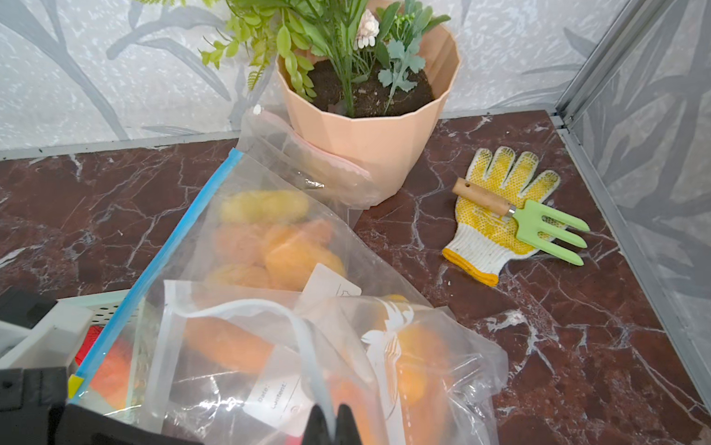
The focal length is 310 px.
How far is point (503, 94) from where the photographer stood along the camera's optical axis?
1.934 ft

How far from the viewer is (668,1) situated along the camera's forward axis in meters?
0.47

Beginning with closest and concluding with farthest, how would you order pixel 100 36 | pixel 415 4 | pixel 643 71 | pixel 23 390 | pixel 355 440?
pixel 355 440, pixel 23 390, pixel 415 4, pixel 100 36, pixel 643 71

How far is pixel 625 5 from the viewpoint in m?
0.50

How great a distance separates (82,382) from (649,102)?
0.74 metres

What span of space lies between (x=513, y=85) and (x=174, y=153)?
23.33 inches

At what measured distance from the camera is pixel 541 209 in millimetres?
478

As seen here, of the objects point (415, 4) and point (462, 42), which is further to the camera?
point (462, 42)

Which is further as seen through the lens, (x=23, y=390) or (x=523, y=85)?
(x=523, y=85)

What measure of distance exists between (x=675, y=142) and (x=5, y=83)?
961 mm

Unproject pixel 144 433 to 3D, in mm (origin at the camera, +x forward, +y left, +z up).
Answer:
(149, 111, -103)

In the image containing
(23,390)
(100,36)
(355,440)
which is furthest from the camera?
(100,36)

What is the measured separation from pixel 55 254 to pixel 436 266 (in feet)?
1.79

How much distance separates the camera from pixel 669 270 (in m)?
0.48

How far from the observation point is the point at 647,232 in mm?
510

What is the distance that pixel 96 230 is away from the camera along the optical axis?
17.11 inches

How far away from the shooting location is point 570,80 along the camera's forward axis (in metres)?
0.59

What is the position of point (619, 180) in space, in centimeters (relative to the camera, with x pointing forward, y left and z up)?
(55.2, -42.4, 6.1)

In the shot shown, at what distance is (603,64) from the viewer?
0.55m

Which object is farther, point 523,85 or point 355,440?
point 523,85

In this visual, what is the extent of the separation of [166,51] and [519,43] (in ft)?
1.75

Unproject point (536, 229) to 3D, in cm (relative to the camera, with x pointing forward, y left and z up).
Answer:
(46.2, -25.0, -1.2)

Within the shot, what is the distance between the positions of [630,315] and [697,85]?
0.28m
